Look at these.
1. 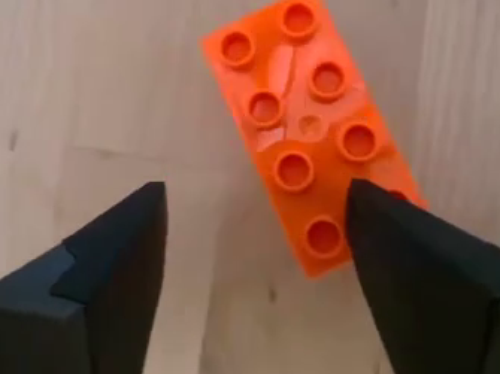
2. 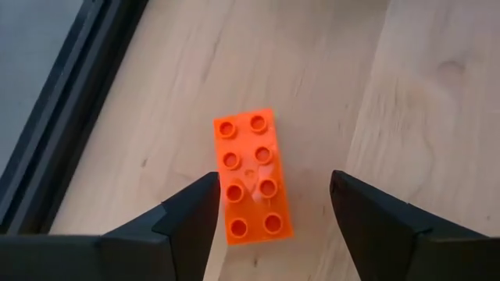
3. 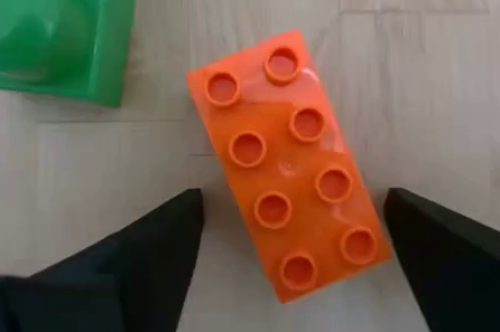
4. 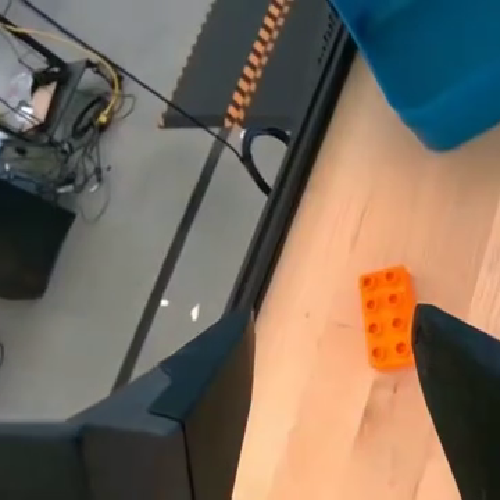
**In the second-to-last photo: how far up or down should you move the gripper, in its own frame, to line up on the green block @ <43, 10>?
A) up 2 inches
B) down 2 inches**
A) up 2 inches

